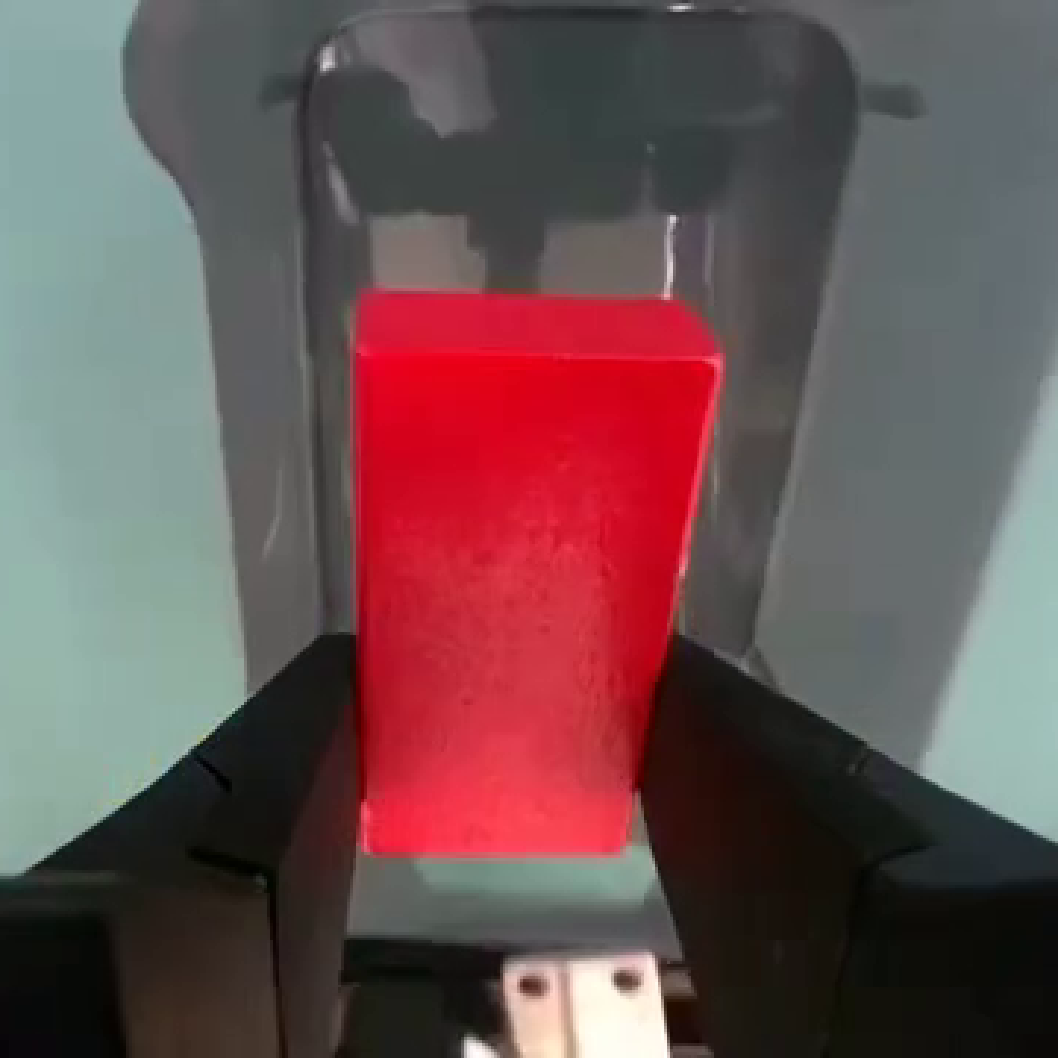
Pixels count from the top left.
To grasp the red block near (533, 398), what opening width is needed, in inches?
approximately 1.2 in
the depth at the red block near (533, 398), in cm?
approximately 8.1 cm
